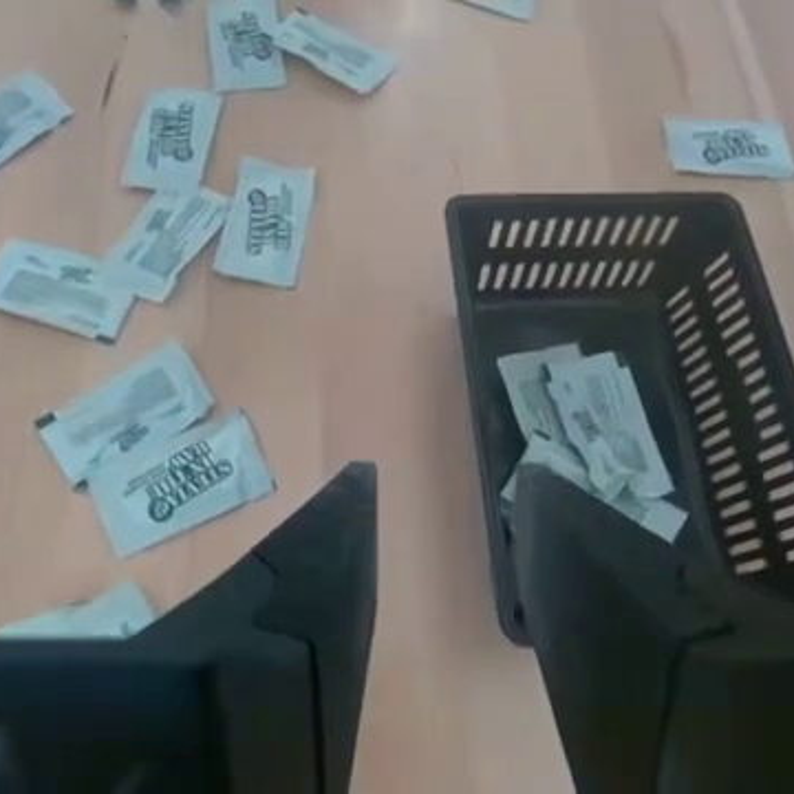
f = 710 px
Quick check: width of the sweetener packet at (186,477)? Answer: 0.035 m.
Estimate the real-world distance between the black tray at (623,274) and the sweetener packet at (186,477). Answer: 0.196 m.
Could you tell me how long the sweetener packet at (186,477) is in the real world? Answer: 0.062 m.
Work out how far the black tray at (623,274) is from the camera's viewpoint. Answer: 0.298 m.
